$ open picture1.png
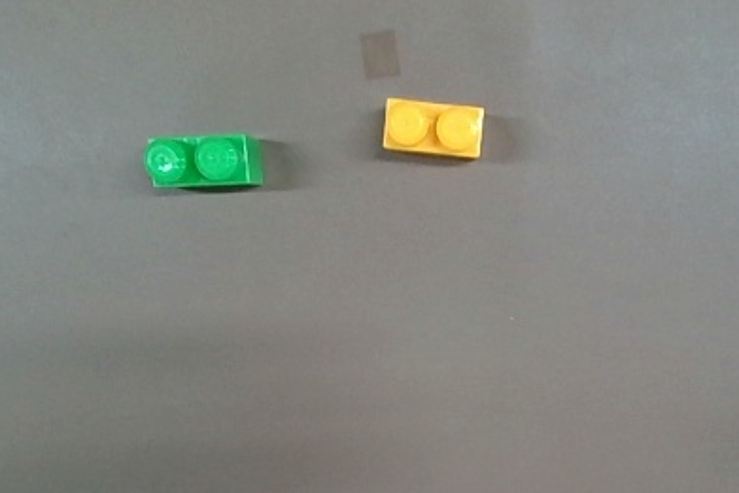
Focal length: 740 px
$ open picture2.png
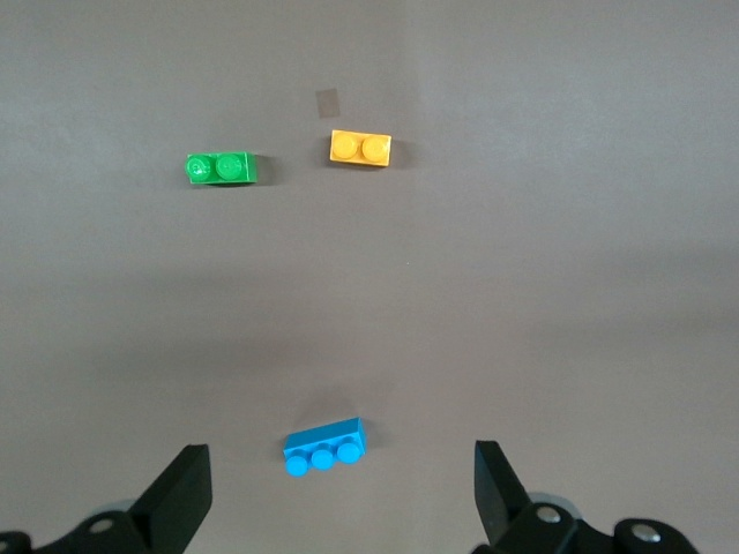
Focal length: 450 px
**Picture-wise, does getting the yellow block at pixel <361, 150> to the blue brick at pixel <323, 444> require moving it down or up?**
Down

